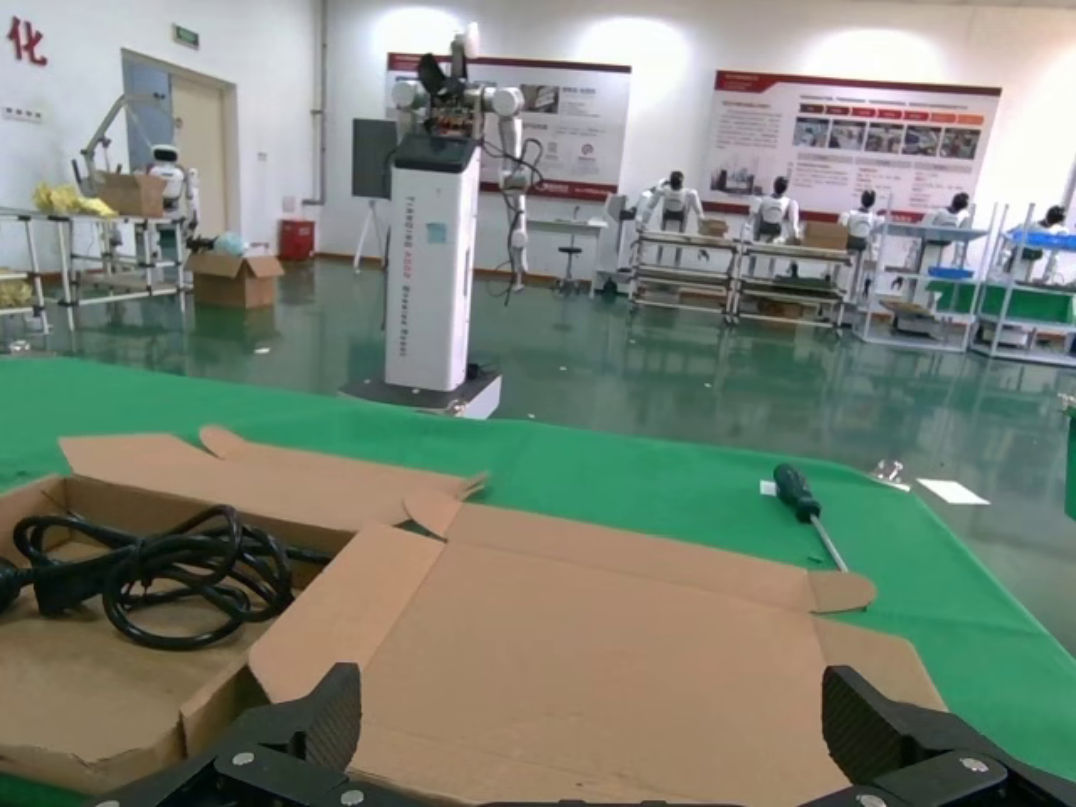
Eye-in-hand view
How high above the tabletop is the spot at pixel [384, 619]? About 5.5 cm
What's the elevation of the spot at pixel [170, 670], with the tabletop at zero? About 0.0 cm
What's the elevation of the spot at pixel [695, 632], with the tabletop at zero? About 5.2 cm
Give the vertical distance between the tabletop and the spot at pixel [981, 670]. About 0.0 cm
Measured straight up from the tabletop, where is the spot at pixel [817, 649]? About 5.0 cm
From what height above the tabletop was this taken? About 27.6 cm
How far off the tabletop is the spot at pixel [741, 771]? About 4.8 cm
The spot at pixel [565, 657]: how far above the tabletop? About 5.1 cm
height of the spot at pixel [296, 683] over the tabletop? About 5.9 cm
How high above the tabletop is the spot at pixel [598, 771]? About 4.9 cm
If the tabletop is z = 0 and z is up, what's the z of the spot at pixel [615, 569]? About 5.5 cm
